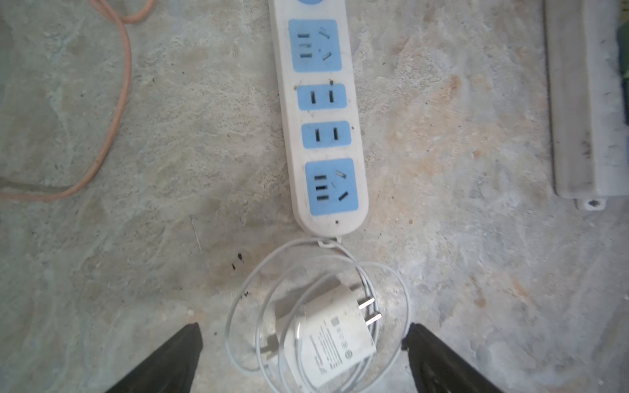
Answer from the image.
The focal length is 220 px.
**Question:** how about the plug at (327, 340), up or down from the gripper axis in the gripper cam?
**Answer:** Down

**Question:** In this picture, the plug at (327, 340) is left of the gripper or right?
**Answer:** Right

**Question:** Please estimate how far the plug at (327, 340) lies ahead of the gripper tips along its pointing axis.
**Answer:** Approximately 35 mm

